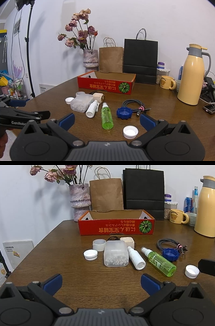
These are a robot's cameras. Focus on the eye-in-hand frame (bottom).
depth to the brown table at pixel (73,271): 32 cm
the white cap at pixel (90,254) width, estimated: 4 cm
